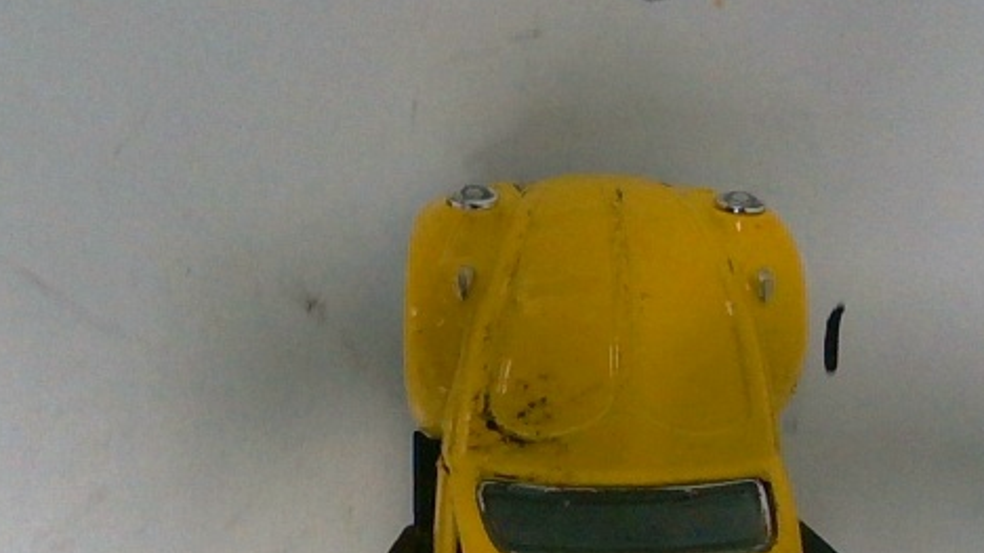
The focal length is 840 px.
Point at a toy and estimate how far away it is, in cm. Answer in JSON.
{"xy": [608, 324], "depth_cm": 8.6}
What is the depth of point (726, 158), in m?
0.12
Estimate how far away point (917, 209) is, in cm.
12.4
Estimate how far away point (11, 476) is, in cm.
10.6
